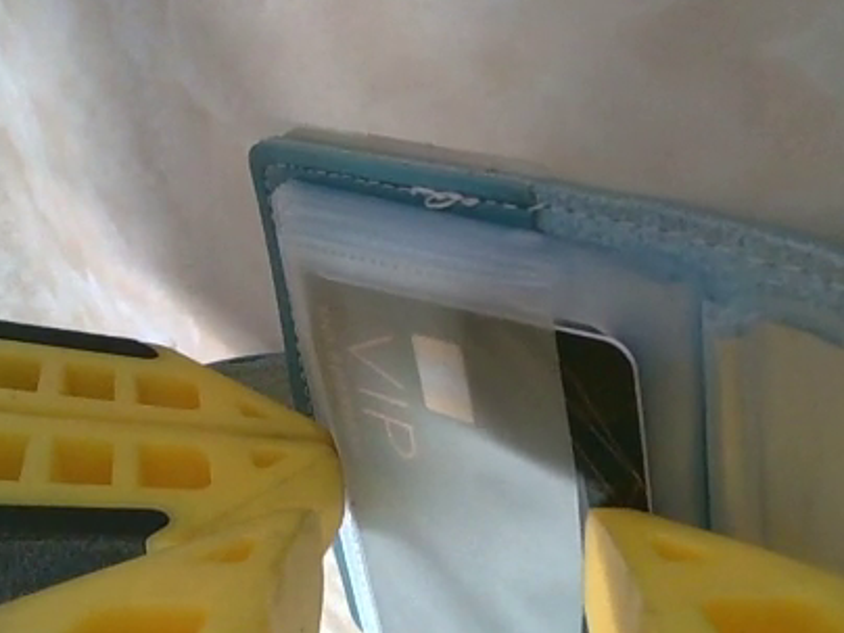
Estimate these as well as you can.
Query: Turn the image a quarter turn anticlockwise: which of the dark card at (615,406) or the grey credit card at (452,521) is then nearer the right-hand edge?
Result: the grey credit card
Query: Suppose the image is a map with north at the bottom. Is the dark card at (615,406) north of the grey credit card at (452,521)?
Result: no
Query: If you widened the canvas to add room next to the grey credit card at (452,521) on the side away from the dark card at (615,406), which edge would you extend, left or right?
Result: left
Query: To carry something from the dark card at (615,406) over to the grey credit card at (452,521), which direction in the camera image does the arm travel, right or left?
Result: left
